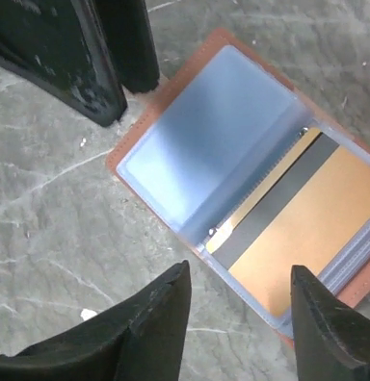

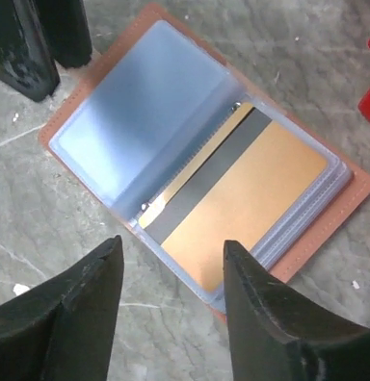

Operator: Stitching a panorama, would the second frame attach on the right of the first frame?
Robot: yes
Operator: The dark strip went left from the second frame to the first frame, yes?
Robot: no
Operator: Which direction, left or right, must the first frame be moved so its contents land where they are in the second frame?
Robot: left
